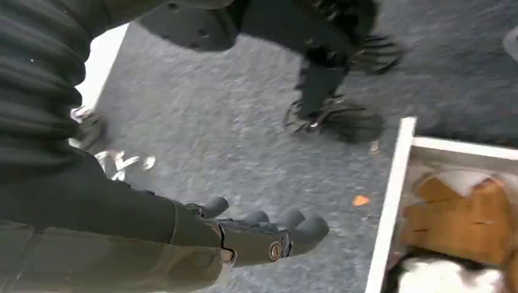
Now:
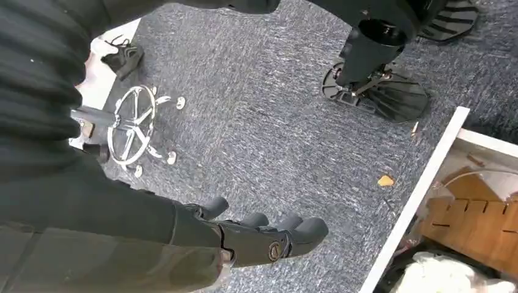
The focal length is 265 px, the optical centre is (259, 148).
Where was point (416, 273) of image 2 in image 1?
[410, 283]
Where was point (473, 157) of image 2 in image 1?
[430, 162]
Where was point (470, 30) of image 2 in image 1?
[396, 60]
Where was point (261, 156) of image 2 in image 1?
[237, 201]
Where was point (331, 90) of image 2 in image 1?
[294, 126]
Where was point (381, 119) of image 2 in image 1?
[343, 144]
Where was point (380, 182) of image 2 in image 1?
[355, 202]
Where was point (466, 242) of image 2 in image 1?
[446, 241]
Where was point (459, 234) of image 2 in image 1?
[437, 235]
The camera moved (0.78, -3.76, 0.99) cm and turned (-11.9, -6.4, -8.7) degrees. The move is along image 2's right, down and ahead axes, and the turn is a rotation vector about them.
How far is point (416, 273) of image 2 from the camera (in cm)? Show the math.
Match in image 1: (410, 283)
Lens distortion: small
Without the rotation = (410, 283) rotated by (11.9, 6.4, 8.7) degrees = (418, 248)
Shift in y = 248 - 273 = -25 px
Pixels from centre = 248 - 148 = 100 px
Depth = (focal length × move down - pixels from centre × move ahead) / shift = (265 × (-3.76) - 100 × 0.99) / (-25) = (-996.4 - 99) / (-25) = -1095.4 / (-25) = 43.8 cm
